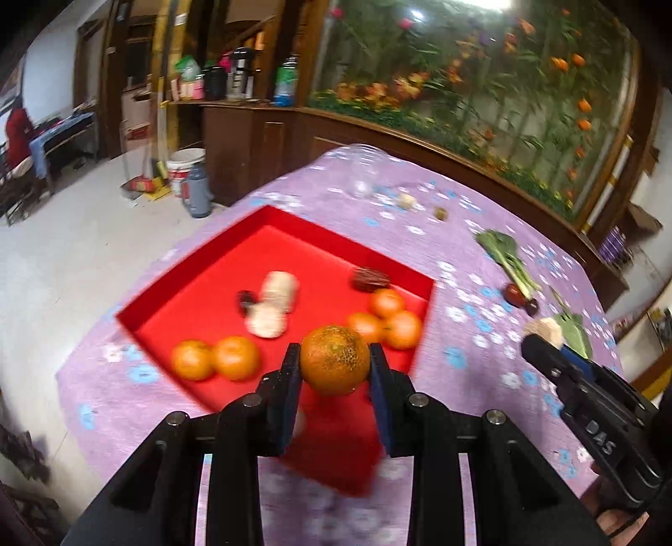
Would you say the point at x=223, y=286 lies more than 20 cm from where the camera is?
yes
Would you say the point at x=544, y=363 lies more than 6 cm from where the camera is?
yes
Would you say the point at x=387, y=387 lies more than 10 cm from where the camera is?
no
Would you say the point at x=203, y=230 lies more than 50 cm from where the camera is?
no
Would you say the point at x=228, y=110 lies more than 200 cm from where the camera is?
no
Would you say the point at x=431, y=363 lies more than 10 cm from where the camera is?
yes
